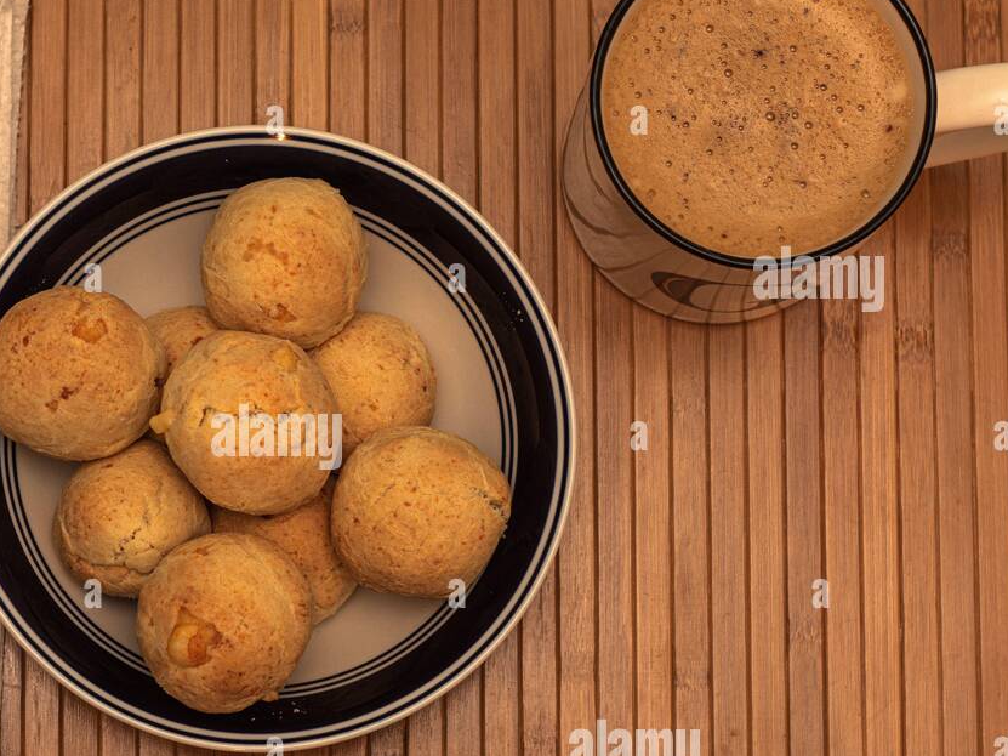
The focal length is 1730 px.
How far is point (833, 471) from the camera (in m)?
0.476
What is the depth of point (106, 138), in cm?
47.7
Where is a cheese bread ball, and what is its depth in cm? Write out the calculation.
Pixel: (265, 428)
Opposite edges: (191, 350), (312, 496)
Size in the image = √((312 - 191)² + (496 - 350)²) = 190 px
Actual size ≈ 4.5 cm
Distance from the camera = focal length · actual size / size in the image = 1730 · 4.5 / 190 = 41.0 cm
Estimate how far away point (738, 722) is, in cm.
47.2
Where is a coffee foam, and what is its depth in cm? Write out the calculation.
Pixel: (758, 106)
Opposite edges: (625, 20), (893, 191)
Size in the image = √((893 - 625)² + (191 - 20)²) = 318 px
Actual size ≈ 7.7 cm
Distance from the camera = focal length · actual size / size in the image = 1730 · 7.7 / 318 = 41.9 cm
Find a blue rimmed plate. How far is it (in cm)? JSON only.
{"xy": [165, 274], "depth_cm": 44.8}
